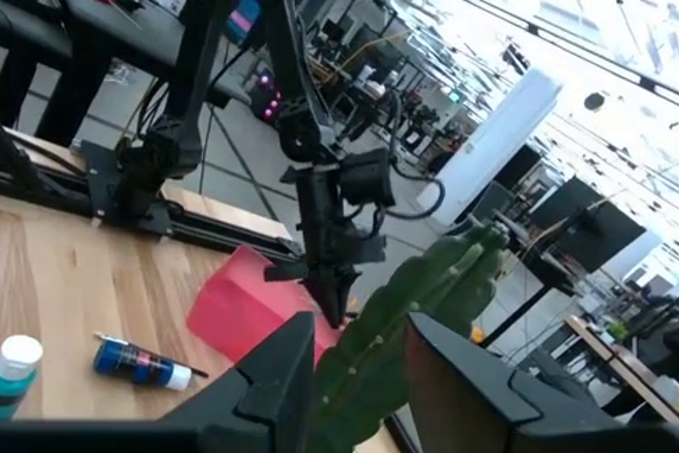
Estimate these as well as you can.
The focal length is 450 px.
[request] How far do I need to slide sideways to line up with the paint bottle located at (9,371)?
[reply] 9 inches left
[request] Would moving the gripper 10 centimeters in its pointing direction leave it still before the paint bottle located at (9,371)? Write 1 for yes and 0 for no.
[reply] 1
